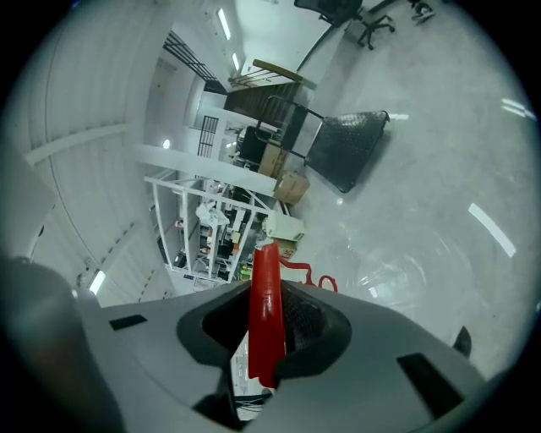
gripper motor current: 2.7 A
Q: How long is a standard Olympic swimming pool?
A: An Olympic swimming pool is 50 meters long.
Q: Is point (329, 270) more in the foreground than the point near (350, 149)? (Y/N)
A: N
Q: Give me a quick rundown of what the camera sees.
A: It's a tilted fisheye view of an indoor workspace with a glossy pale floor, a gripper at the bottom edge and a red object between its jaws. A black chair stands on the floor near some cardboard boxes and a white frame holding assorted items. There are stairs and wheeled office chairs further back.
Q: Give the depth of point (226, 146) relative to the camera. [m]
A: 6.73 metres
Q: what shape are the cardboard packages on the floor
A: They are box-shaped, with flat sides and straight edges.
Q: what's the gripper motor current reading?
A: 2.7 A
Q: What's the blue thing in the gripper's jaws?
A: It's red, not blue.
